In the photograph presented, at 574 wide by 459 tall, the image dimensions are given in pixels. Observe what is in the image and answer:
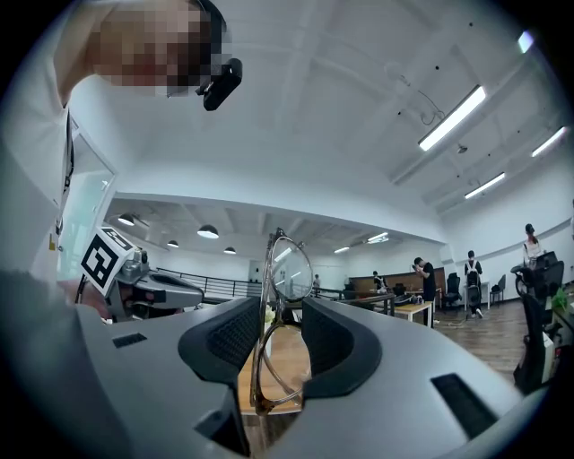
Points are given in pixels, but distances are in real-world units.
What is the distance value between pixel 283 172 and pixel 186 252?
6852 mm

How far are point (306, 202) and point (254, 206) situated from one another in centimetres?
74.3

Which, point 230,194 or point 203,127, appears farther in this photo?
point 203,127

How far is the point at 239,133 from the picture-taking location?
7.040 feet

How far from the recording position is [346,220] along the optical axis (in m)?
2.016

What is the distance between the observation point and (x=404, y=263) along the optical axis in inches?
174.16

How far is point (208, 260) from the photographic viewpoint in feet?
20.888

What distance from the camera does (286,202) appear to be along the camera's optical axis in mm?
1852

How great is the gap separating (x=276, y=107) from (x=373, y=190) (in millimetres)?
2425

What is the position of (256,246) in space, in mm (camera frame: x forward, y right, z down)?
(7093, -1515, 817)

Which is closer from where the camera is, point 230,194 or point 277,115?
point 230,194

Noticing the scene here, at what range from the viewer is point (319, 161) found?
2335 millimetres

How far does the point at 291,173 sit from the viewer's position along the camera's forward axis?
6.781 ft

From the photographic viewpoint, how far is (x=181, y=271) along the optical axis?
5860mm

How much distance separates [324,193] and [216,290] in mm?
7009

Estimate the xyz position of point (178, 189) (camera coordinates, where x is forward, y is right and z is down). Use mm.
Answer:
(1566, -1465, -572)

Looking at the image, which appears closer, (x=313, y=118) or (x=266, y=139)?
(x=313, y=118)
